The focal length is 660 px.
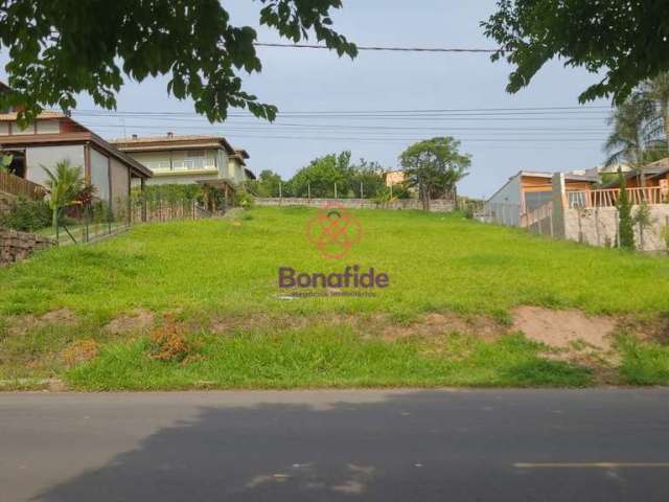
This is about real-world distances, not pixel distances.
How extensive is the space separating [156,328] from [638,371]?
7.62 metres

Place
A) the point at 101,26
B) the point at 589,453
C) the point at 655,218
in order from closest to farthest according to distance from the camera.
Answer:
the point at 101,26 < the point at 589,453 < the point at 655,218

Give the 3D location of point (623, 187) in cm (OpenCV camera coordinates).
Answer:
(976, -213, 2216)

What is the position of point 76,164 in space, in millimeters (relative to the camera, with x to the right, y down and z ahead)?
(-10447, -3496, 26609)

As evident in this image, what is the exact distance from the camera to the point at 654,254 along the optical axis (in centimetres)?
2125

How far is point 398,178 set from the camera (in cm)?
6419

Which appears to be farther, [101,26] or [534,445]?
[534,445]

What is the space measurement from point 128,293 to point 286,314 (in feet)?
12.9

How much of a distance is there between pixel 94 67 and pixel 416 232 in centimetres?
2403

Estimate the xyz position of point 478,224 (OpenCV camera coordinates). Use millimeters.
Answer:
(7589, -1408, 34656)

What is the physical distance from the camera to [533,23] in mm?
5668

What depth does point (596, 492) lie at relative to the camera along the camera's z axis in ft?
15.7

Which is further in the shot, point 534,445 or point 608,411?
point 608,411

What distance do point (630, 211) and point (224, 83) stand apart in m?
22.0

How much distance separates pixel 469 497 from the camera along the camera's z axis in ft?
15.3

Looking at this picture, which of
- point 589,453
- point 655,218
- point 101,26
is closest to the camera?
point 101,26

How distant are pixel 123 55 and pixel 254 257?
14.9 m

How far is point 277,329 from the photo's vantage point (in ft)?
37.4

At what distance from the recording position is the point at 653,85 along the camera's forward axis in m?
30.9

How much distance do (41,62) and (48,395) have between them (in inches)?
235

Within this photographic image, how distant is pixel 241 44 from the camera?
13.2ft

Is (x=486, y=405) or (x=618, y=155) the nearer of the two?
(x=486, y=405)

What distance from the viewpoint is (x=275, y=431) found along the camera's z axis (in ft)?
21.8
